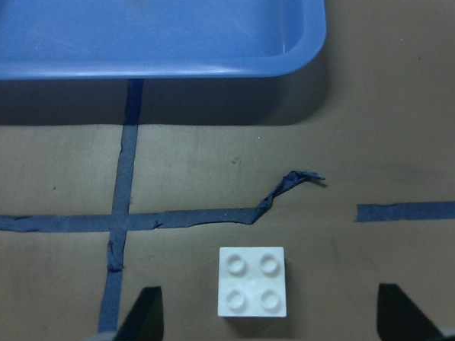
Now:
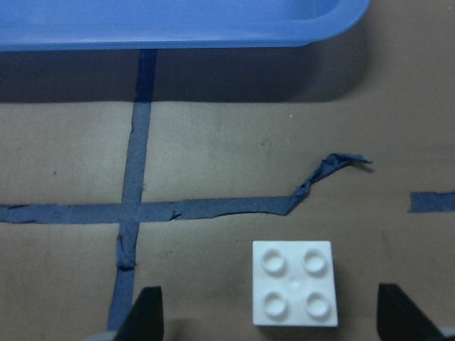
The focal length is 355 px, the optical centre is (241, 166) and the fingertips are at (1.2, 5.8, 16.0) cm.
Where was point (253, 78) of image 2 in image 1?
[227, 103]
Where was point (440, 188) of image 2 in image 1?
[382, 200]
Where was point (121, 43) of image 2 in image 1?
[112, 75]
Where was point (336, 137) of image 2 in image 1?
[296, 156]
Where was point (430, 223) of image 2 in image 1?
[372, 231]
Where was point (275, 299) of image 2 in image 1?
[236, 295]
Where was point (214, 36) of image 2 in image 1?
[191, 71]
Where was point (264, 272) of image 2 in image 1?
[228, 273]
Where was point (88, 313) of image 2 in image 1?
[83, 308]
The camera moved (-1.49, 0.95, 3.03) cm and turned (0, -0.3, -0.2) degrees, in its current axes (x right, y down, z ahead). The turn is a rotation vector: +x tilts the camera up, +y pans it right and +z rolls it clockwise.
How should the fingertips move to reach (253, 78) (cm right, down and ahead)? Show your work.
Same point in image 1: (227, 103)
Lens distortion: small
Corrected for the turn = (227, 103) rotated by (0, 0.3, 0.2) degrees = (229, 103)
Shift in y = 103 - 78 = 25 px
Pixels from centre = 103 - 166 = -63 px
Depth = (focal length * move down - pixels from centre * move ahead) / shift = (355 * 0.95 - (-63) * 3.03) / 25 = (337.25 - (-190.89)) / 25 = 528.14 / 25 = 21.1 cm
Right of the camera = (x - centre x) * depth / focal length = (253 - 241) * 21.1 / 355 = 0.7 cm
Down from the camera = (y - centre y) * depth / focal length = (78 - 166) * 21.1 / 355 = -5.2 cm
From the fingertips = (right, down, depth) - fingertips = (0.7, -5.2, 21.1) - (1.2, 5.8, 16.0) = (-0.5, -11.0, 5.1) cm
Between the fingers? no
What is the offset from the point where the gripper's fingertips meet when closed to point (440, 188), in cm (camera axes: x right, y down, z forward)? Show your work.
Same point in image 1: (382, 200)
Lens distortion: small
Corrected for the turn = (382, 200) rotated by (0, 0.3, 0.2) degrees = (384, 201)
Shift in x = 384 - 440 = -56 px
Pixels from centre = 384 - 241 = 143 px
Depth = (focal length * move right - pixels from centre * move ahead) / shift = (355 * (-1.49) - 143 * 3.03) / (-56) = (-528.95 - 433.29) / (-56) = -962.24 / (-56) = 17.2 cm
Right of the camera = (x - centre x) * depth / focal length = (440 - 241) * 17.2 / 355 = 9.6 cm
Down from the camera = (y - centre y) * depth / focal length = (188 - 166) * 17.2 / 355 = 1.1 cm
From the fingertips = (right, down, depth) - fingertips = (9.6, 1.1, 17.2) - (1.2, 5.8, 16.0) = (8.4, -4.7, 1.2) cm
Between the fingers? no
